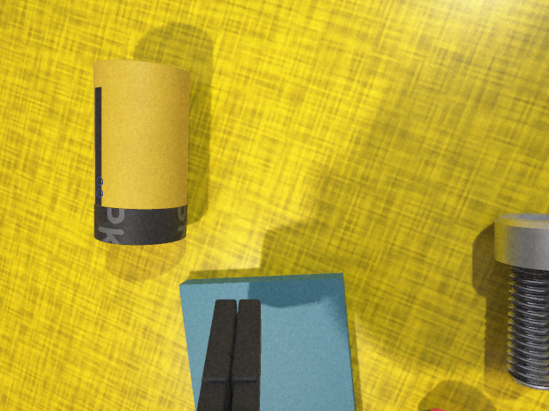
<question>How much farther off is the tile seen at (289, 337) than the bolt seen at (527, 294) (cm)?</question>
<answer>Approx. 2.8 cm.</answer>
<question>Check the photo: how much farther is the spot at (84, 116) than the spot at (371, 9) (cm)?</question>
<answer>Approx. 3.0 cm.</answer>
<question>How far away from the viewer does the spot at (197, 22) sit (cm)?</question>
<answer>Approx. 15.7 cm.</answer>
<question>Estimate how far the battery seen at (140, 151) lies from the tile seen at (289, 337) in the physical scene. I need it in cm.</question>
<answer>Approx. 8.7 cm.</answer>
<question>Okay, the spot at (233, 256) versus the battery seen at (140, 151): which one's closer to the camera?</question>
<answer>The battery seen at (140, 151).</answer>
